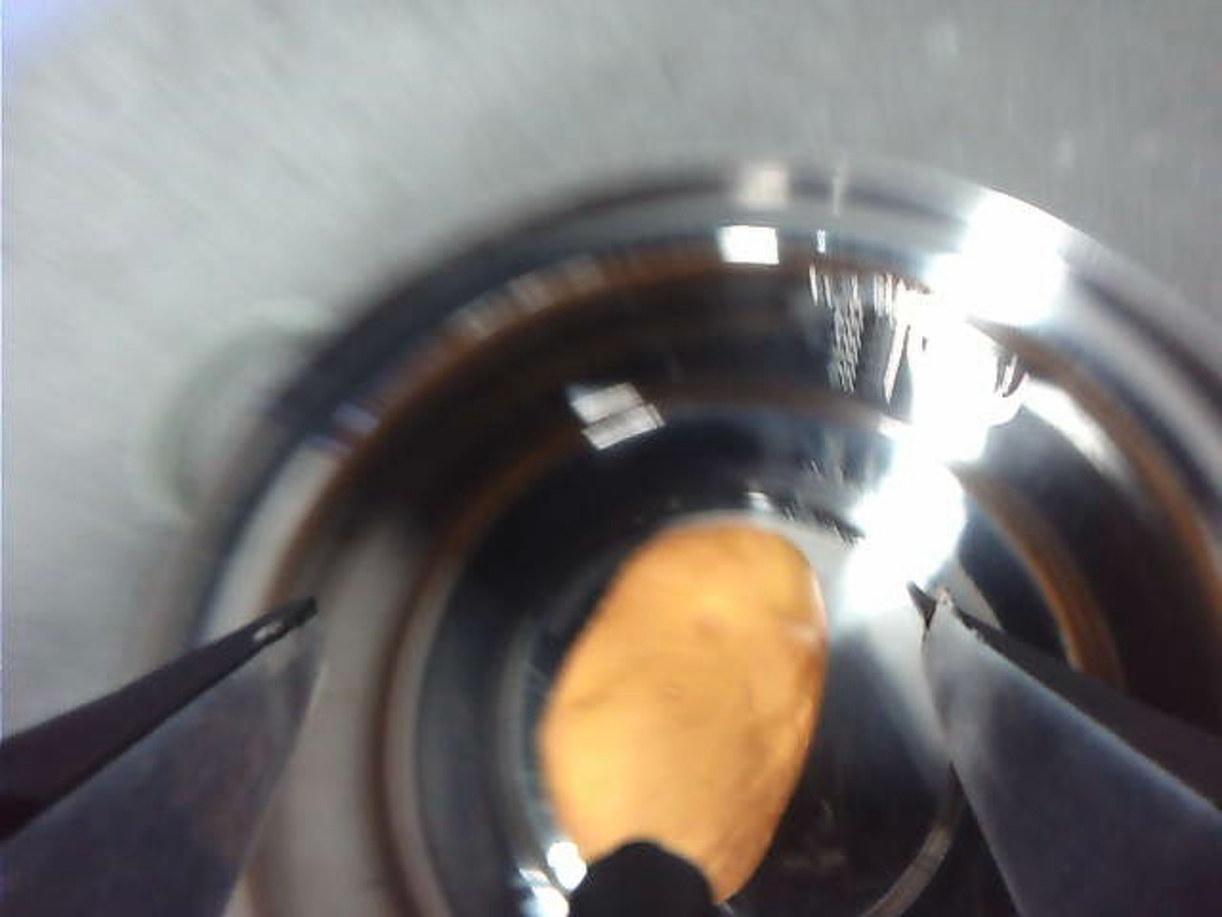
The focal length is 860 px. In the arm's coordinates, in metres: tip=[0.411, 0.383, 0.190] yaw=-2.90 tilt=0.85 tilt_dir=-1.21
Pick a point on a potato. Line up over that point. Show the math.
Potato: pixel (680, 715)
Going straight down, the gripper lands at: (657, 693)
Gap right in the picture ≈ 0.005 m
Gap up in the picture ≈ -0.004 m
Picture right, in the arm's axes = (cos(yaw), sin(yaw)) = (cos(-2.90), sin(-2.90)) = (-0.971, -0.239)
Picture up, in the arm's axes = (-sin(yaw), cos(yaw)) = (0.239, -0.971)
Move = gap right × picture right + gap up × picture up = 0.005 × (-0.971, -0.239) + (-0.004) × (0.239, -0.971) = (-0.006, 0.003) m
New position = tip + move = (0.411, 0.383) + (-0.006, 0.003) = (0.405, 0.386) m
Length of the move = √((-0.006)² + 0.003²) = 0.007 m
Already lined up (within 0.02 m)? 0.007 < 0.02, so yes
